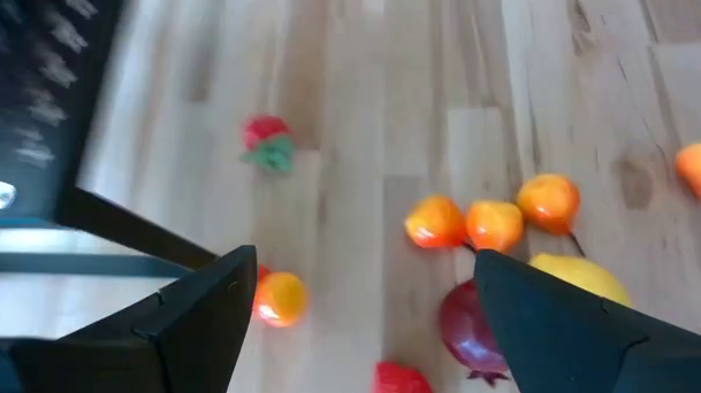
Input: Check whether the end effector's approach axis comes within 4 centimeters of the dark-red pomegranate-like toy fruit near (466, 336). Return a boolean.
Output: False
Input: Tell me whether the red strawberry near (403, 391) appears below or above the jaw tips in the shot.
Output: In the shot, the red strawberry near (403, 391) is below the jaw tips.
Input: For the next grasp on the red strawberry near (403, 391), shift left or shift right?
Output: That's right.
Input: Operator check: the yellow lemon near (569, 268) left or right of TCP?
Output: right
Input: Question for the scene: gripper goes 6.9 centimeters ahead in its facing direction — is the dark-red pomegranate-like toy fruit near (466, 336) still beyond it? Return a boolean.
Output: False
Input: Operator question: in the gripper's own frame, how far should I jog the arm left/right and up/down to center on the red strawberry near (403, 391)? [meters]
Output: To line the gripper up with the red strawberry near (403, 391) in its own frame, it should move 0.025 meters right and 0.099 meters down.
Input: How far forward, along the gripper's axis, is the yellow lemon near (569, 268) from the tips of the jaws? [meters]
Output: 0.069 meters in the pointing direction.
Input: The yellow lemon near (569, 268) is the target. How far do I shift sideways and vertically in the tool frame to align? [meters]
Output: In the gripper's own frame, pointing the fingers straight at the yellow lemon near (569, 268) calls for a shift of 0.108 meters right and 0.038 meters down.
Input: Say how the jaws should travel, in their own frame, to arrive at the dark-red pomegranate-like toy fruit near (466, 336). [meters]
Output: It's 0.054 meters right, 0.066 meters down and 0.052 meters forward.
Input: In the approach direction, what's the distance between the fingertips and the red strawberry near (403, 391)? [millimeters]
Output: 50 millimeters in the pointing direction.
